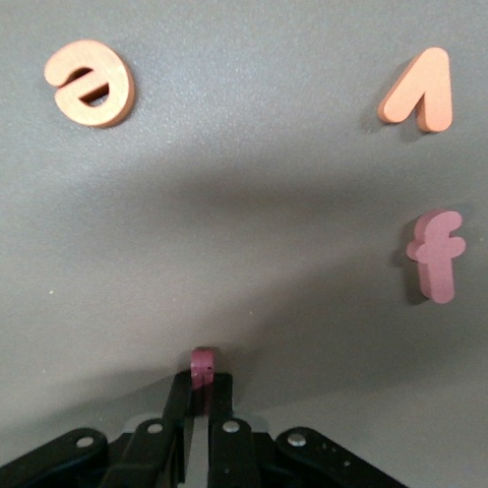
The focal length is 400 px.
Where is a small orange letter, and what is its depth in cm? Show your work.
Position in the image: (86, 70)
Edge pixels: (56, 102), (127, 67)
Apparent size = √((127 - 56)² + (102 - 67)²) = 79 px
Actual size ≈ 2.5 cm
Distance = focal length · actual size / apparent size = 400 · 2.5 / 79 = 12.7 cm
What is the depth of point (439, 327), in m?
0.150
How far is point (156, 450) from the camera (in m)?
0.106
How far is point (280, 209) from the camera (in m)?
0.140
